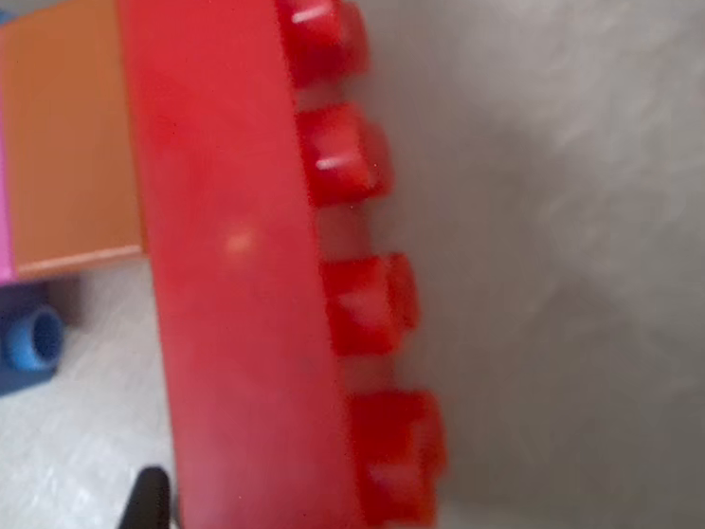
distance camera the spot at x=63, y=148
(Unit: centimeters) 7.7 centimeters
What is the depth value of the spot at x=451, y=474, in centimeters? 9.8 centimeters
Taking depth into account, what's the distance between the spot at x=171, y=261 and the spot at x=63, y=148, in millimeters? 21 millimeters
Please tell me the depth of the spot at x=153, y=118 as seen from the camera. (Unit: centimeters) 7.5 centimeters
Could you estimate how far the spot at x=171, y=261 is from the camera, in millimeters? 75 millimeters
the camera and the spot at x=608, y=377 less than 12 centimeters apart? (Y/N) Y
